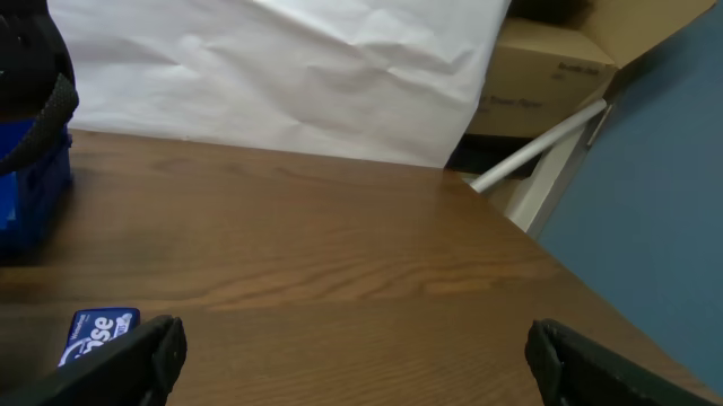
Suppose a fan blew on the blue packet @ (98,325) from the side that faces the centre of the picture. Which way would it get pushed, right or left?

Left.

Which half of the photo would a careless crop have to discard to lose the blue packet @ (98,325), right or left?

Left.

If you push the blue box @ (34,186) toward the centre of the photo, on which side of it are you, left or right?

Left.

